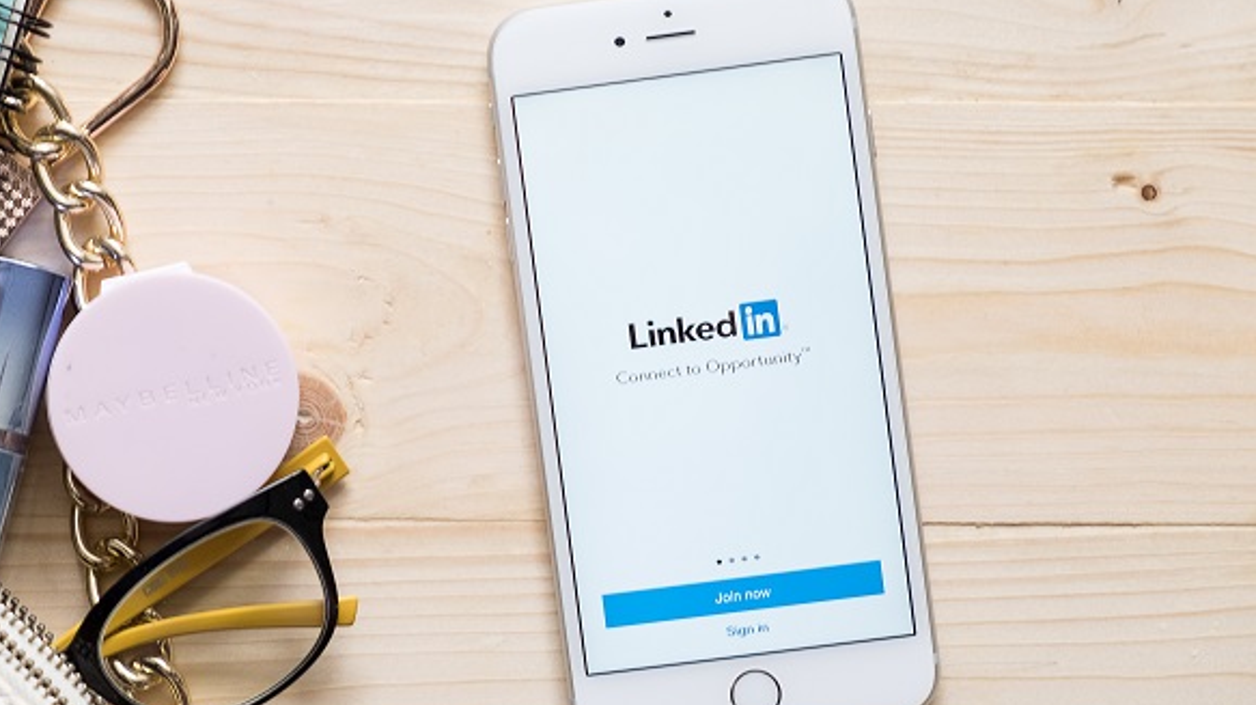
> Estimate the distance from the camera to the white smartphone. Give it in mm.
498
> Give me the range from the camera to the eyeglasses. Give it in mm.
498
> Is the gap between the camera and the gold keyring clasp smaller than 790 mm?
Yes
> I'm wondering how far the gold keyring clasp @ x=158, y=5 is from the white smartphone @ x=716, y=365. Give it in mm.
140
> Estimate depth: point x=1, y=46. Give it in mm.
487
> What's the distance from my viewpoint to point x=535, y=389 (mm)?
497
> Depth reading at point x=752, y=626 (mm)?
500
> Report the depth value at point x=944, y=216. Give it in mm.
504
